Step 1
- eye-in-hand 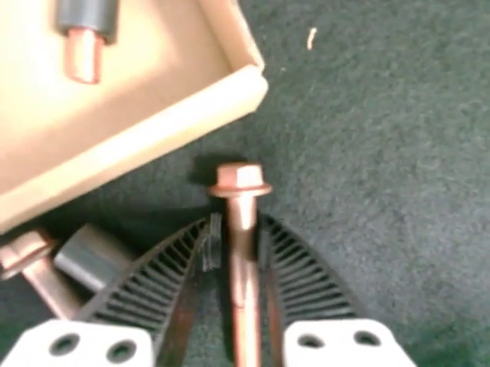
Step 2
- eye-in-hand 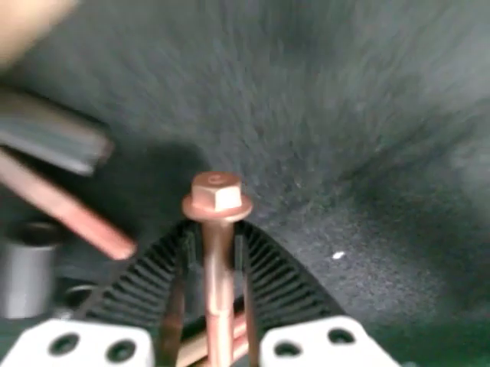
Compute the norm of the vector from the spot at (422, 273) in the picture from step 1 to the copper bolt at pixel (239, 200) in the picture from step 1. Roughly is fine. 72 mm
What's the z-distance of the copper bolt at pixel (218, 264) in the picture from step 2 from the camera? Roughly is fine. 120 mm
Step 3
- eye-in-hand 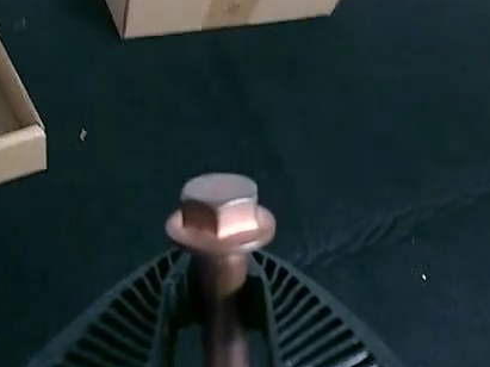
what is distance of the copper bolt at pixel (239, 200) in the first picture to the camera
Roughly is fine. 109 mm
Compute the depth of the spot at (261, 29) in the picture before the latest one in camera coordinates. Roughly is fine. 107 mm
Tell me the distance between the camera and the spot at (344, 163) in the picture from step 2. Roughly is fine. 126 mm
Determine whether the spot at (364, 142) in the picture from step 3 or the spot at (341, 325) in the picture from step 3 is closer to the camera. The spot at (341, 325) in the picture from step 3
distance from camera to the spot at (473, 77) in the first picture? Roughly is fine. 117 mm
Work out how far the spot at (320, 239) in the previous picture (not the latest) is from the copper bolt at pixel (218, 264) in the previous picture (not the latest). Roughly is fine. 43 mm
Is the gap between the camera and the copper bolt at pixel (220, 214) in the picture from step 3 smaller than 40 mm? Nope
